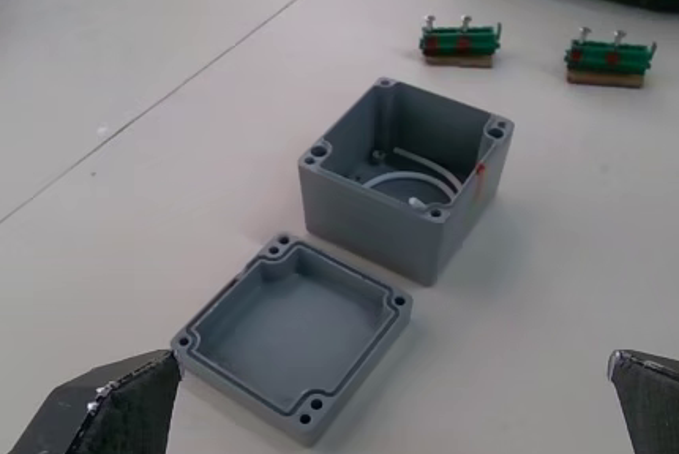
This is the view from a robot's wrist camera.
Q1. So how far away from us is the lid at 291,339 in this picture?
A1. The depth is 268 millimeters.

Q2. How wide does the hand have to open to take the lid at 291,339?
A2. Best guess: 73 millimeters.

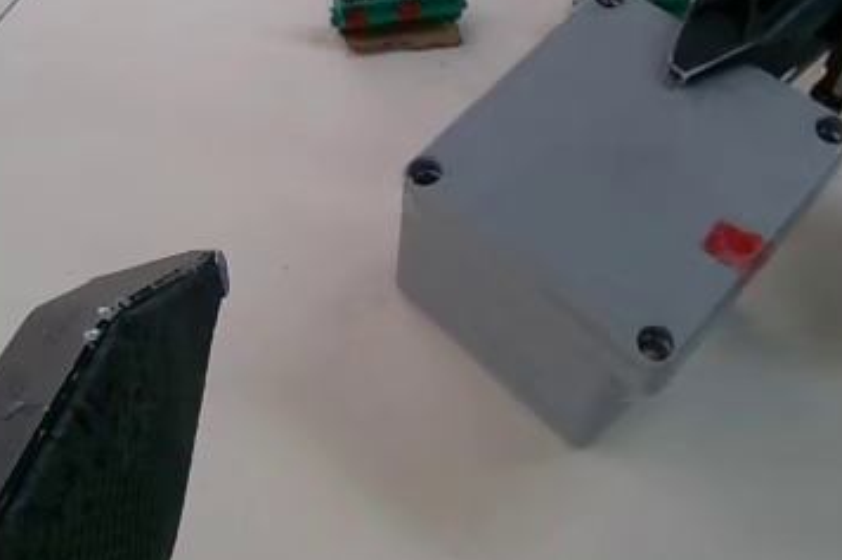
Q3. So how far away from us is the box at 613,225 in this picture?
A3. The depth is 198 millimeters.

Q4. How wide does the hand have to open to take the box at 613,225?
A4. Best guess: 71 millimeters.

